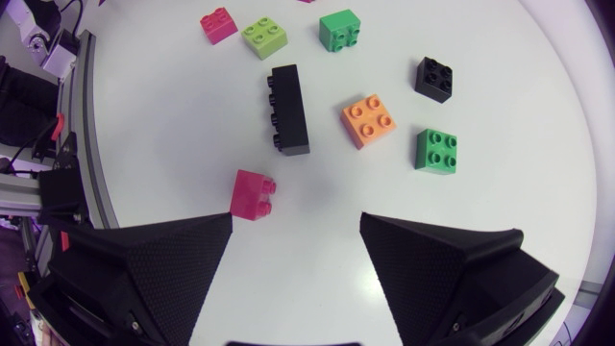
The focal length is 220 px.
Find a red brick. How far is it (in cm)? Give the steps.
Position in the image: (252, 193)
Endpoints: (247, 220), (257, 173)
Size in pixels = √((257 − 247)² + (220 − 173)²) = 48 px
Actual size ≈ 3.2 cm
Depth = focal length × actual size ÷ size in pixels = 220 × 3.2 ÷ 48 = 14.7 cm
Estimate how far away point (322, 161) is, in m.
0.17
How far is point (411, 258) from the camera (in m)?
0.06
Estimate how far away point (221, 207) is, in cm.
17.2
